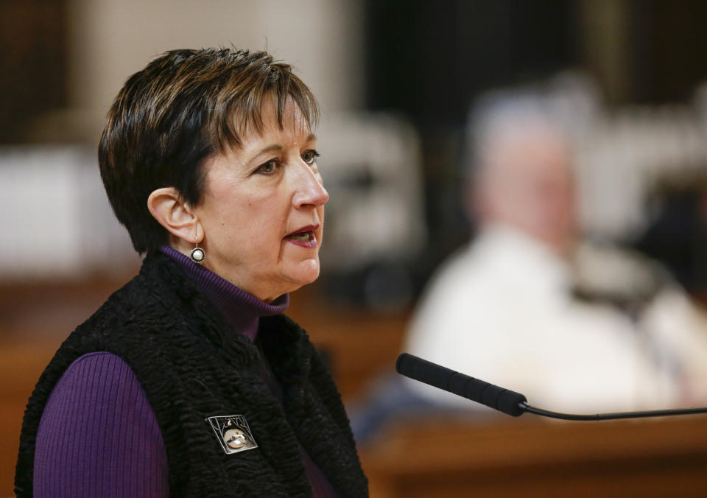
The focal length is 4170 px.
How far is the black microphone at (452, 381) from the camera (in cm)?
377.3
